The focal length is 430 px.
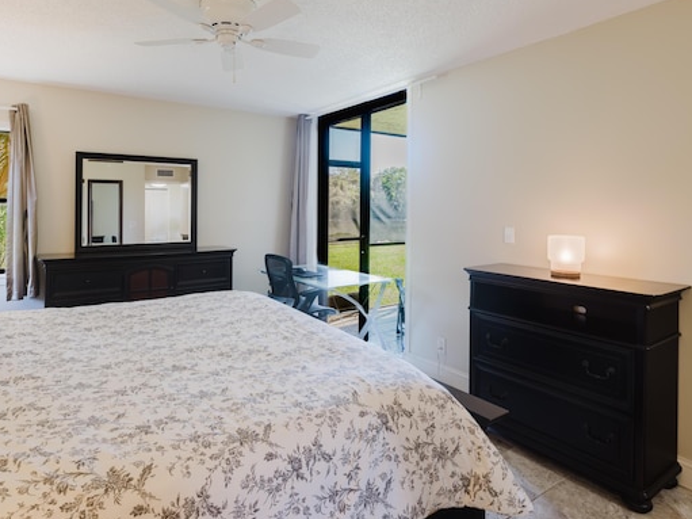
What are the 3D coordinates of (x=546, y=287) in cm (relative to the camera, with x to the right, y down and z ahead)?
(106, 15, 239)

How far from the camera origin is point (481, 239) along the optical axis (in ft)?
10.5

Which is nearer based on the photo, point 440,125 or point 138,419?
point 138,419

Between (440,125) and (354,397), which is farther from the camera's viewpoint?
(440,125)

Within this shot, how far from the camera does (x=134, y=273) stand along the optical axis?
368 cm

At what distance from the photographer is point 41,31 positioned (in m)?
2.45

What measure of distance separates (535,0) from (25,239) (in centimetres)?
396

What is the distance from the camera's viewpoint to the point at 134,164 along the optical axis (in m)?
3.91

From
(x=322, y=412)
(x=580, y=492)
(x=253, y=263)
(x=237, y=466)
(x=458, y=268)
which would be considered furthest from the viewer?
(x=253, y=263)

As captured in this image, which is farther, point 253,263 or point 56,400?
point 253,263

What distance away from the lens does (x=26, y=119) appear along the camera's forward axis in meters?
3.36

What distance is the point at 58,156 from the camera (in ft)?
11.8

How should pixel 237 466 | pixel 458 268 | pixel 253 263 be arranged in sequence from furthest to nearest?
pixel 253 263 > pixel 458 268 > pixel 237 466

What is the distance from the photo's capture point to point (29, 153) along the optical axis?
3.38 m

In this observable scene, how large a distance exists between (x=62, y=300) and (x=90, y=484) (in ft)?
9.88

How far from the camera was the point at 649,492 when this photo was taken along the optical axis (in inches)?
82.2

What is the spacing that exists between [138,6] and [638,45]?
264 cm

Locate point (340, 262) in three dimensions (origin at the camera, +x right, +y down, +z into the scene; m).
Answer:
(-0.07, 0.03, 4.74)

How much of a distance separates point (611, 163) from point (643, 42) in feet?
2.05

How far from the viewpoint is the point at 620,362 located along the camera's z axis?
2.13 m

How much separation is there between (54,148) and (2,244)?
0.95 meters

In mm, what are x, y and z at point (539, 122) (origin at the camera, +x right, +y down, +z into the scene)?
(1221, -870, 2822)

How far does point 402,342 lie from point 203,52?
10.1 ft
